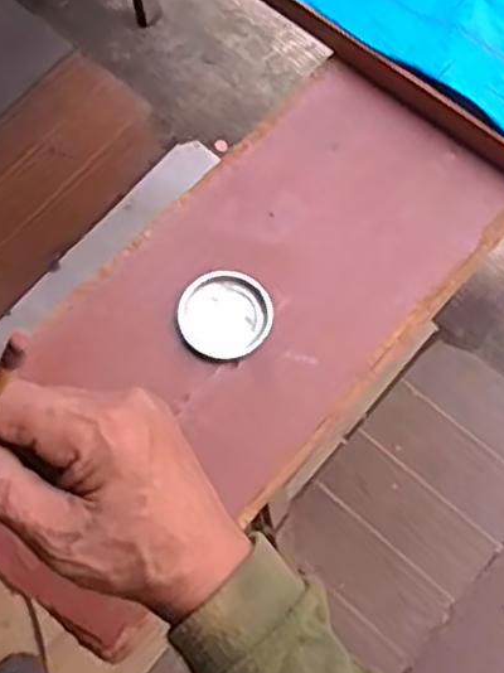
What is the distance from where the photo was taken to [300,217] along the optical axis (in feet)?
2.038

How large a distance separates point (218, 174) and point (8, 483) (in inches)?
13.93

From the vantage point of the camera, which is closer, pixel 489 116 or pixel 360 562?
pixel 489 116

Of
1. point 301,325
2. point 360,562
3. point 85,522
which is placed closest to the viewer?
point 85,522

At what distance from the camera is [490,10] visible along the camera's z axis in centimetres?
66.3

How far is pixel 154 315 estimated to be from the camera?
0.592 meters

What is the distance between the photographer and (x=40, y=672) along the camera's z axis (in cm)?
126.0

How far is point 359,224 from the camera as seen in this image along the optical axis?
0.623 m

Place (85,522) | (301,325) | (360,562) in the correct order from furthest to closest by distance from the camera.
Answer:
1. (360,562)
2. (301,325)
3. (85,522)

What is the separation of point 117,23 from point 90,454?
154.9 centimetres

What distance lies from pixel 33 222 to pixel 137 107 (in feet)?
1.022

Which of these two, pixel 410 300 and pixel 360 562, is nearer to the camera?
pixel 410 300

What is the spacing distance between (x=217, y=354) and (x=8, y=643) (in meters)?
0.934

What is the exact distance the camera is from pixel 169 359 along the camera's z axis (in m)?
0.586

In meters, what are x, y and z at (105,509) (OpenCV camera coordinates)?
(-0.059, 0.069, 0.337)

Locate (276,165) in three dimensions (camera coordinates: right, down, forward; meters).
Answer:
(0.018, -0.128, 0.632)

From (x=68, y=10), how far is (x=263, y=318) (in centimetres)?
131.2

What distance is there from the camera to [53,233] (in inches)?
63.37

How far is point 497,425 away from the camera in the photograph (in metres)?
1.484

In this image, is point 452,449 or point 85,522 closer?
point 85,522

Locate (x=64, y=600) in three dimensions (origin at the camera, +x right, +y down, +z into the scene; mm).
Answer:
(-116, 162, 521)

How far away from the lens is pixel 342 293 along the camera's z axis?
0.607 m

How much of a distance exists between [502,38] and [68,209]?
1105 mm
